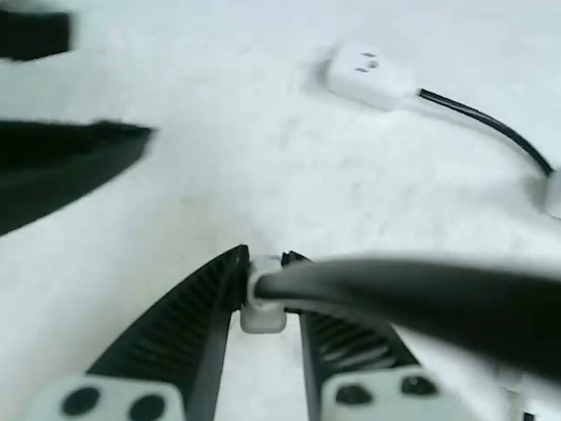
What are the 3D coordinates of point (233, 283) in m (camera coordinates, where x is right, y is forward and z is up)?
(-0.014, 0.119, -0.021)

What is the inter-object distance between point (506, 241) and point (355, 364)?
187mm

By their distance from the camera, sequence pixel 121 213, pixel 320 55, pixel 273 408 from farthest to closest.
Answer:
pixel 320 55
pixel 121 213
pixel 273 408

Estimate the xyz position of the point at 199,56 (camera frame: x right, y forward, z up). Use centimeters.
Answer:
(-5.8, 28.9, 11.0)

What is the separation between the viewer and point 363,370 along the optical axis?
0.08 metres

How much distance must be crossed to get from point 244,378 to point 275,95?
17.9 cm

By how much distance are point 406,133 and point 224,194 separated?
125 millimetres

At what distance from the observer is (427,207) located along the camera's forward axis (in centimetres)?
24.1

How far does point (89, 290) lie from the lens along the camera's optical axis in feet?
0.72

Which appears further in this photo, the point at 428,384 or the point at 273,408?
the point at 273,408

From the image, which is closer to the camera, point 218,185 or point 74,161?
point 74,161

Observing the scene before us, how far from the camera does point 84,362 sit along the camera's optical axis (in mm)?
205

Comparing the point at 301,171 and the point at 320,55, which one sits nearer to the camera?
the point at 301,171

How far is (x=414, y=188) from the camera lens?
0.25 metres

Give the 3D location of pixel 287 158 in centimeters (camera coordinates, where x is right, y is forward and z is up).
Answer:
(0.5, 25.5, 3.3)

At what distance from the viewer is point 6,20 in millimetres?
111

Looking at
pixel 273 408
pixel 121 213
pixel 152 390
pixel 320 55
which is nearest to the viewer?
pixel 152 390

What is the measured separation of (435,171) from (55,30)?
21.1cm

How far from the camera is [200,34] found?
0.977 ft

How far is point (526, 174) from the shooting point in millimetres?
249

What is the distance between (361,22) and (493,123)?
0.398 ft

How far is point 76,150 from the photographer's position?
104 millimetres

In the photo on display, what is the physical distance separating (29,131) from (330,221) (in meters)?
0.17
